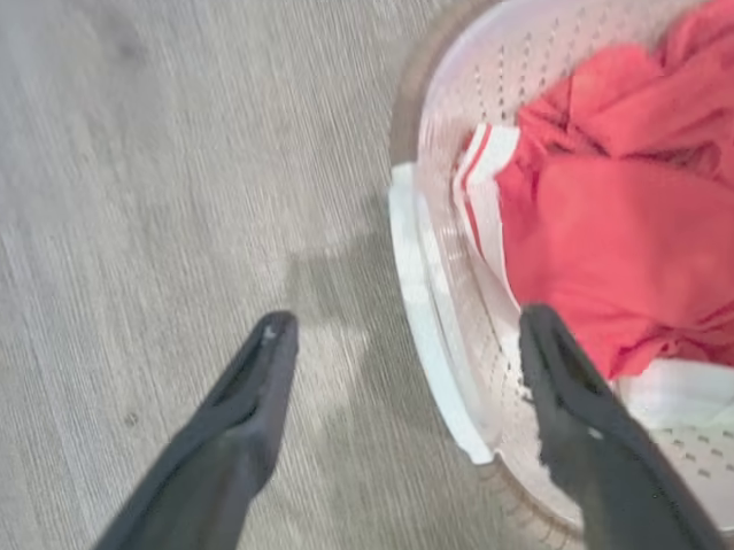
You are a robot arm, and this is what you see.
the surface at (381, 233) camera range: 371 mm
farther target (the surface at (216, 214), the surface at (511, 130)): the surface at (216, 214)
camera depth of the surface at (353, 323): 381 mm
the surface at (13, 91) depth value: 426 mm
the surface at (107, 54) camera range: 407 mm
